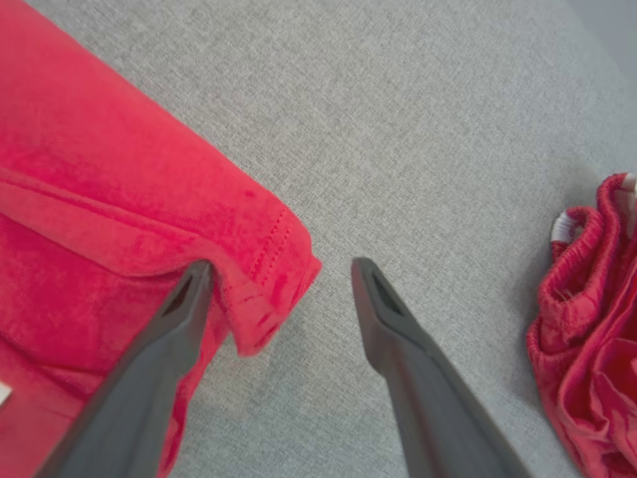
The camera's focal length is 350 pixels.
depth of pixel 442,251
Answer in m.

0.192

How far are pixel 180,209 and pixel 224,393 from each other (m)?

0.081

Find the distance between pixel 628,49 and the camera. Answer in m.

0.316

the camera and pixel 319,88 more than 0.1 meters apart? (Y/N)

Y

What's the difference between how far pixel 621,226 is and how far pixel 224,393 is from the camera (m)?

0.063

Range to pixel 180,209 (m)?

0.118

